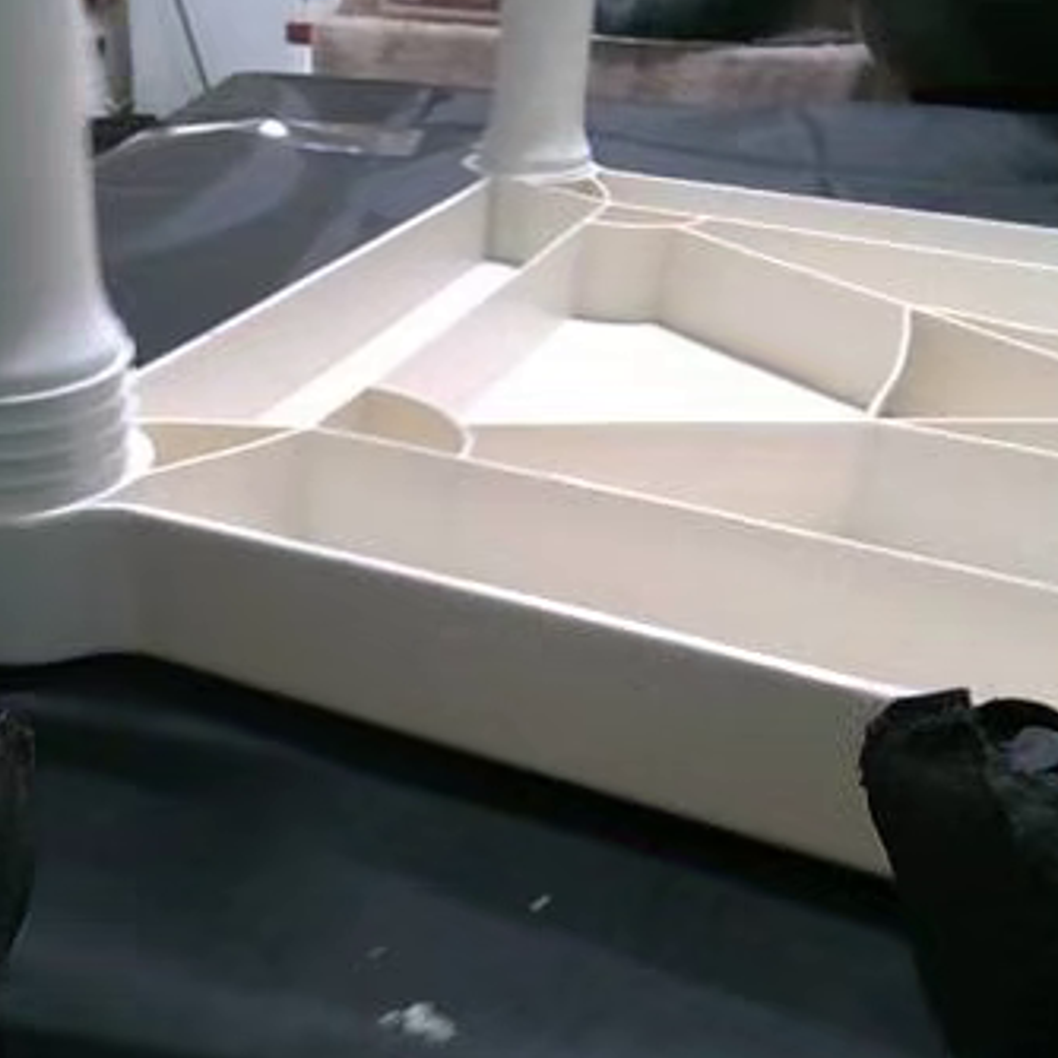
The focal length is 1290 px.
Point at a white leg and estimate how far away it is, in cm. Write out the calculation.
Pixel: (533, 150)
Opposite edges: (501, 23), (590, 27)
Apparent size = sqrt((590 - 501)^2 + (27 - 23)^2) = 89 px
Physical size ≈ 3.3 cm
Depth = focal length * physical size / apparent size = 1290 * 3.3 / 89 = 47.8 cm
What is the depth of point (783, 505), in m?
0.272
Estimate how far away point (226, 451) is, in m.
0.252
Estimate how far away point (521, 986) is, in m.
0.182
